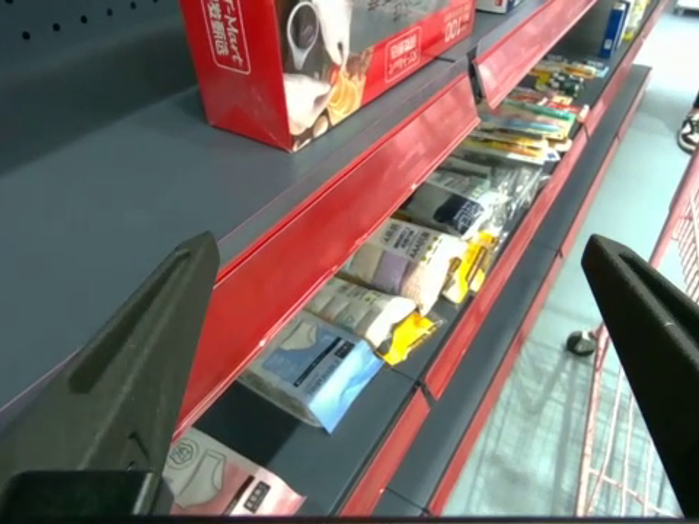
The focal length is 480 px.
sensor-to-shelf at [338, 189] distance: 25.5 centimetres
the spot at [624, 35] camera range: 152.2 centimetres
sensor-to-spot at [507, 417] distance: 116.0 centimetres
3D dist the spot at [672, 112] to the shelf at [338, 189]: 259.3 centimetres
